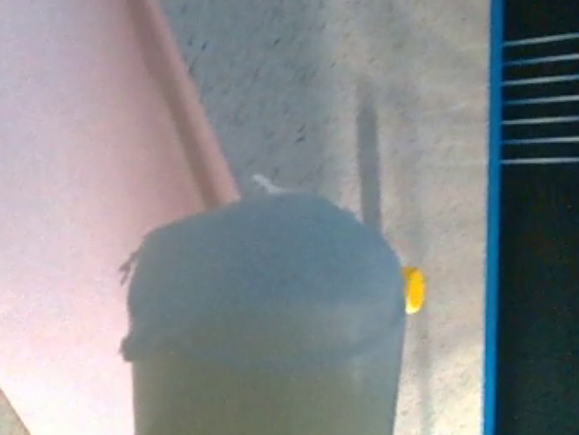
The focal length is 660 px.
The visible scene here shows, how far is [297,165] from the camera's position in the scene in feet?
1.022

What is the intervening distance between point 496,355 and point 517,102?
243 mm

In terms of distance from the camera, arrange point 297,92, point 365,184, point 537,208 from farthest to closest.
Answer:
point 537,208 → point 365,184 → point 297,92

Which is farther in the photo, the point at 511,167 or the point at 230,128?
the point at 511,167

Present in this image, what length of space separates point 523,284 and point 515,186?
0.307 ft

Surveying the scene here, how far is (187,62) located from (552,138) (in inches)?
18.55

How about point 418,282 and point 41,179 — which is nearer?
point 41,179

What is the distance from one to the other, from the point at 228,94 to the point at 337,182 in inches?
3.88

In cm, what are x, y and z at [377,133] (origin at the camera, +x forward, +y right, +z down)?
(38.7, 5.0, -4.8)

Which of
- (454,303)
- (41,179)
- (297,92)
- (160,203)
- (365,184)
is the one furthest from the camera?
(454,303)

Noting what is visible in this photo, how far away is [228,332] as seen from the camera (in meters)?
0.047

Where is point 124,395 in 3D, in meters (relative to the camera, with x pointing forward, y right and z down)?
(0.217, -0.055, 0.059)

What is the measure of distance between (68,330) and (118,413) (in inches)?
1.44

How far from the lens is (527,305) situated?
2.085 ft

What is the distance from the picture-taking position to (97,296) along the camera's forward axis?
0.206 m

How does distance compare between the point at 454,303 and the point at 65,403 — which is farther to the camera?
the point at 454,303

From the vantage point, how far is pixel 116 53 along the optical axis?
21.3 centimetres

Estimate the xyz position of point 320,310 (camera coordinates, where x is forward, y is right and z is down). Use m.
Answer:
(0.049, 0.002, 0.007)

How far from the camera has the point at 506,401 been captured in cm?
64.6

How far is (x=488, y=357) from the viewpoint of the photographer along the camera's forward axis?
0.614 metres

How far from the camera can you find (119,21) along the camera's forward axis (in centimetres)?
21.4

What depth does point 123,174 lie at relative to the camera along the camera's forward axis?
21.6cm
